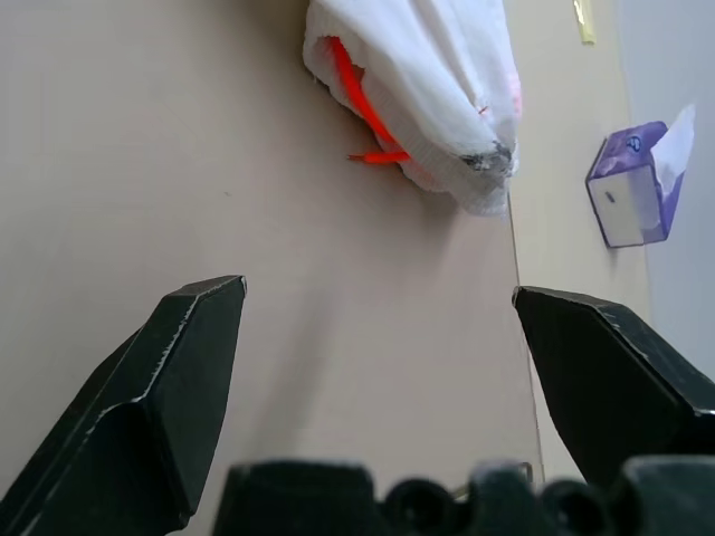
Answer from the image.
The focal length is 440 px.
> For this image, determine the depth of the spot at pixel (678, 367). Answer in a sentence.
It's about 62 millimetres away.
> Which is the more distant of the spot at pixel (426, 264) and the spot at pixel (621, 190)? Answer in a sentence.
That would be the spot at pixel (621, 190).
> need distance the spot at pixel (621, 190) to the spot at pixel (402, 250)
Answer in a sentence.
I get 344 millimetres.
